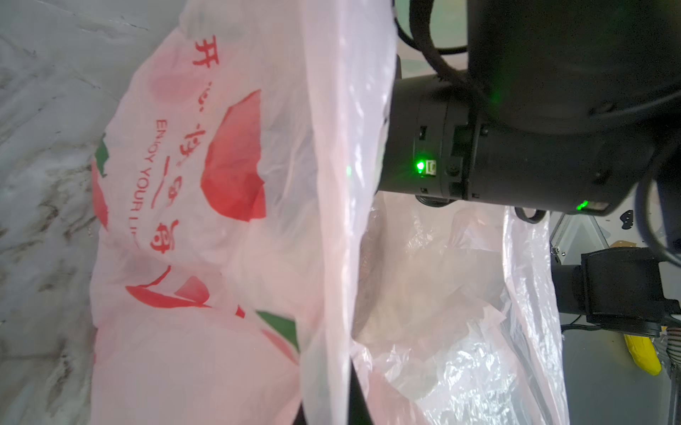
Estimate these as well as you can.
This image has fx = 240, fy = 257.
If I'm looking through this camera, how far away is the spot at 61,313?
Answer:
The range from the camera to the spot at 61,313 is 6in.
If I'm looking through this camera, how far away is the spot at 534,207?
Answer:
The range from the camera to the spot at 534,207 is 4in.
If I'm looking through this camera, how far away is the spot at 68,69?
Answer:
The range from the camera to the spot at 68,69 is 7in.
If I'm looking through this camera, how far away is the spot at 62,134?
Answer:
The range from the camera to the spot at 62,134 is 7in.
If I'm looking through this camera, how far away is the spot at 157,28?
Answer:
The range from the camera to the spot at 157,28 is 8in.
